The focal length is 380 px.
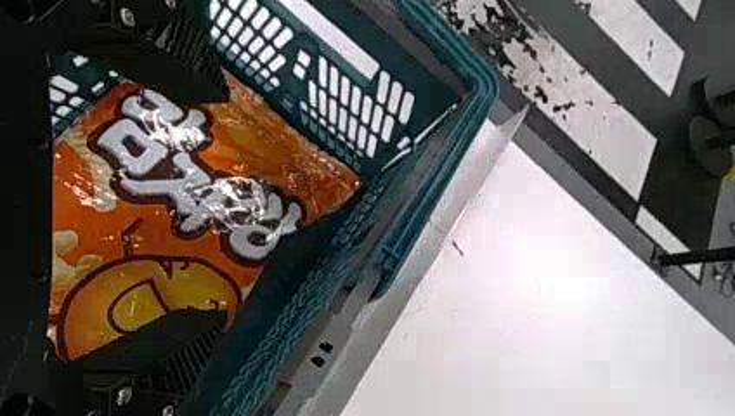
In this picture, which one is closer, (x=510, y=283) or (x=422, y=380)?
(x=422, y=380)

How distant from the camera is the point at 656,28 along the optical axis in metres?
2.033

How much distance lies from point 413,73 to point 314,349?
5.79 inches

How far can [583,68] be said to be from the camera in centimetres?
171.1

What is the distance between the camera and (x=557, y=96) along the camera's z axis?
5.242 ft

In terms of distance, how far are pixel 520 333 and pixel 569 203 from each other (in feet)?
0.508

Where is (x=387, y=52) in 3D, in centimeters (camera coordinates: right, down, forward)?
(1.0, -8.2, 19.9)

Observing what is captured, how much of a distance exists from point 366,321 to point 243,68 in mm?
217

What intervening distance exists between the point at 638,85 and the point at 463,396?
2.121 metres

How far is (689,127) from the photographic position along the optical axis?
1860 mm

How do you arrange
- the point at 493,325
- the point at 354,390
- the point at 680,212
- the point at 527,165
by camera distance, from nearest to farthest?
1. the point at 354,390
2. the point at 493,325
3. the point at 527,165
4. the point at 680,212

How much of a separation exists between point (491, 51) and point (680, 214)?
116.2 cm

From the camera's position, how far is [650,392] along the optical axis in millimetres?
383

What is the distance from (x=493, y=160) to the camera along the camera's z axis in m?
0.339

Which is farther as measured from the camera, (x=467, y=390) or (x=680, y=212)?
(x=680, y=212)

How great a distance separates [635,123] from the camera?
1752mm

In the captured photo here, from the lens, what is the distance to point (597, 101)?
1.690 meters

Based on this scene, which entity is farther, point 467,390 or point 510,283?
point 510,283

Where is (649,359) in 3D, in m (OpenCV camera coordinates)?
(0.297, 0.162, 0.392)

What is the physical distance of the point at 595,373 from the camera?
364mm

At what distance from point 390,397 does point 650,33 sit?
99.17 inches

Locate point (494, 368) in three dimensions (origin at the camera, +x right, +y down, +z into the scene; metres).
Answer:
(0.111, 0.142, 0.327)

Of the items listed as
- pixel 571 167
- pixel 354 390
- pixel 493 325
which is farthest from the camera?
pixel 571 167
